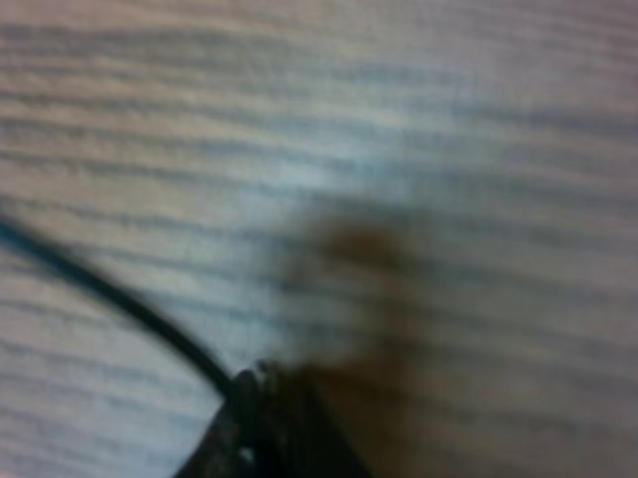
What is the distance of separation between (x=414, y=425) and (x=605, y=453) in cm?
4.0

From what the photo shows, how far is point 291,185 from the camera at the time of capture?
0.333 feet

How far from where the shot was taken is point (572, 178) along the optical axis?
3.89 inches

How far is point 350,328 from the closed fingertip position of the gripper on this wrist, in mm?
21

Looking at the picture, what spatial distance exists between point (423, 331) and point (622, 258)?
1.78 inches

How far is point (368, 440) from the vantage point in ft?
0.322

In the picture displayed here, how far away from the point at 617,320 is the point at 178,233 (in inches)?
3.92

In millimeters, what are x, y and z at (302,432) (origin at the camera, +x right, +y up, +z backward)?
(-3, -30, -67)

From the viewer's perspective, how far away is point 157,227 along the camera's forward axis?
10.2 centimetres

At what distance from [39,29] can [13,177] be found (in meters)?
0.039

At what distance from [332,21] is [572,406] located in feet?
0.334

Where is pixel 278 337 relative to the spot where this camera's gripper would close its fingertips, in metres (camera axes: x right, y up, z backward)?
(-0.002, 0.011, -0.005)

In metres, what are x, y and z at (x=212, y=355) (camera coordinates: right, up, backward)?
(-0.025, -0.027, -0.100)

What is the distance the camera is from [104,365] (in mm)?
101

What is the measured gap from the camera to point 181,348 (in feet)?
0.330

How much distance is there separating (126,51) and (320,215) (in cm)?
6.5

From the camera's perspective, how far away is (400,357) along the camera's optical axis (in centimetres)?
9.9

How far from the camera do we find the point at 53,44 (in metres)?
0.106

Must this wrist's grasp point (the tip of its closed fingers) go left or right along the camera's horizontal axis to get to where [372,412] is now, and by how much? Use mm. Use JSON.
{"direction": "right", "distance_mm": 20}

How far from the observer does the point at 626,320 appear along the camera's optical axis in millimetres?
97

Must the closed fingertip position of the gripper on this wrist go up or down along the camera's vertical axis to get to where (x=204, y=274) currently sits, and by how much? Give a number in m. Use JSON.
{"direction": "up", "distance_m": 0.026}

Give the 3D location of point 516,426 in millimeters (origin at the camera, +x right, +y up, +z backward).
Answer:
(43, -41, -97)
